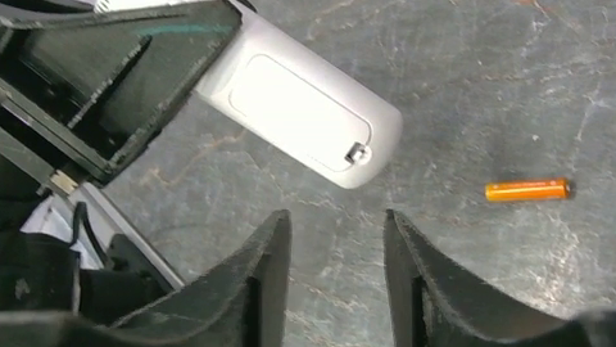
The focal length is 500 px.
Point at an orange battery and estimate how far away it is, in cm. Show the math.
Pixel: (540, 188)
Opposite edges: (485, 191), (568, 187)
Size in the image = sqrt((568 - 485)**2 + (191 - 187)**2) = 83 px
Actual size ~ 4.3 cm
Depth = focal length * actual size / size in the image = 500 * 4.3 / 83 = 25.9 cm
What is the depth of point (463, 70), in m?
0.319
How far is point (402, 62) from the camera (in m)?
0.353
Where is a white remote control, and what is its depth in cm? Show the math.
Pixel: (270, 84)
Opposite edges: (218, 108), (274, 27)
Size in the image = sqrt((274 - 218)**2 + (108 - 27)**2) = 98 px
Actual size ~ 4.3 cm
Depth = focal length * actual size / size in the image = 500 * 4.3 / 98 = 21.9 cm
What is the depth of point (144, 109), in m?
0.208
